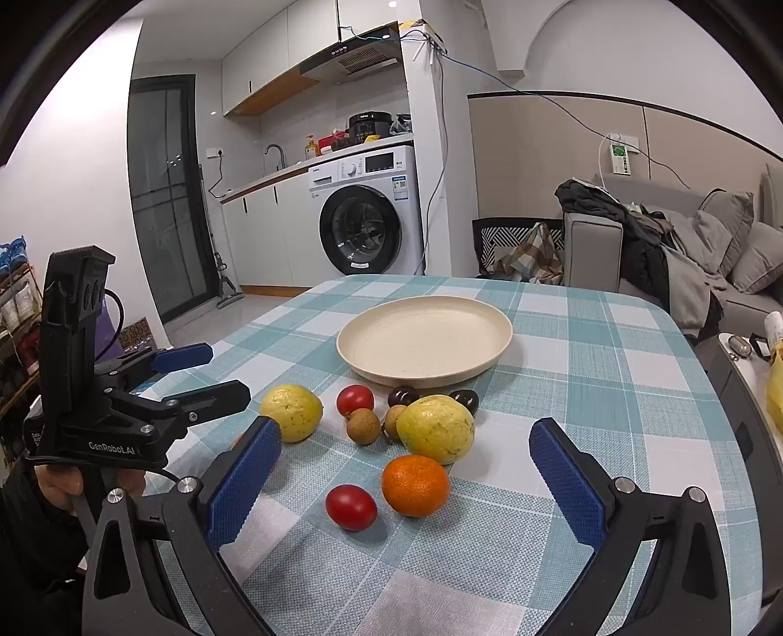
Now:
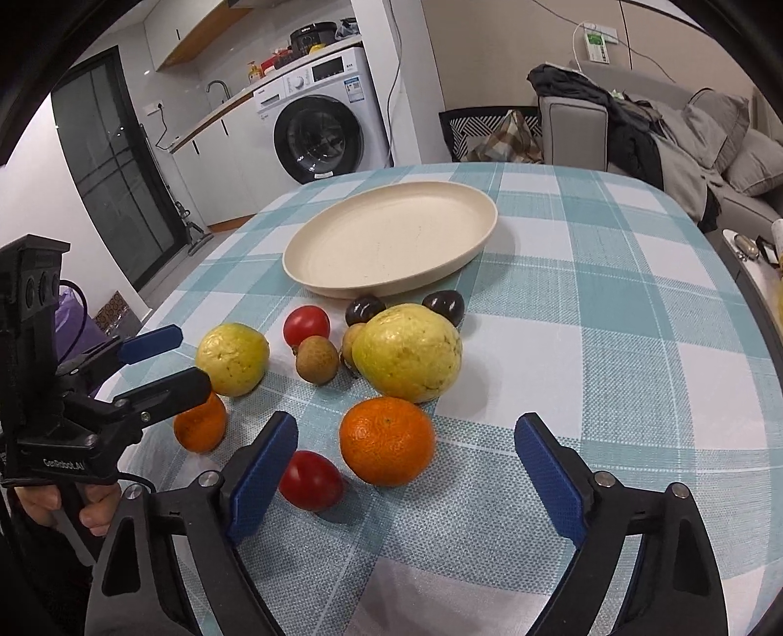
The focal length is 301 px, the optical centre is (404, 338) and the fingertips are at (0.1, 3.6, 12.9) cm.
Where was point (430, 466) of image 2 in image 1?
[443, 509]
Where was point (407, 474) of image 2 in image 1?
[429, 508]
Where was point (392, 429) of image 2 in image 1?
[423, 473]
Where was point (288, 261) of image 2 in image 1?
[341, 345]
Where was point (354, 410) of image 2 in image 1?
[397, 460]
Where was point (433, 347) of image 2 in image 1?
[457, 425]
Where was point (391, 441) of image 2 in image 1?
[422, 481]
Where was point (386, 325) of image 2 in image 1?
[426, 406]
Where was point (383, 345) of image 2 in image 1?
[424, 419]
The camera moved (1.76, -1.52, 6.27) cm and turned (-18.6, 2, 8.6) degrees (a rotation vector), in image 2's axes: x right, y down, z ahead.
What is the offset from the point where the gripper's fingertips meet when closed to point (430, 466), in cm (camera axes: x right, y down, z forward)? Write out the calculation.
In image 1: (443, 509)
Lens distortion: too large to triangulate
Depth ≈ 13.4 cm
Right of the camera ≈ 1.2 cm
Down from the camera ≈ 6.1 cm
Offset = (right, down, depth) - fingertips = (1.2, 6.1, 13.4) - (0.1, 3.6, 12.9) = (1.1, 2.5, 0.5) cm
Is that point where the fingertips would close? no
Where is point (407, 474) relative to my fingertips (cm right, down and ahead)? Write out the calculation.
In image 1: (429, 508)
Lens distortion: too large to triangulate
Depth ≈ 11.4 cm
Right of the camera ≈ 0.1 cm
Down from the camera ≈ 5.6 cm
Offset = (right, down, depth) - fingertips = (0.1, 5.6, 11.4) - (0.1, 3.6, 12.9) = (0.0, 2.0, -1.5) cm
Is that point where the fingertips would close? maybe
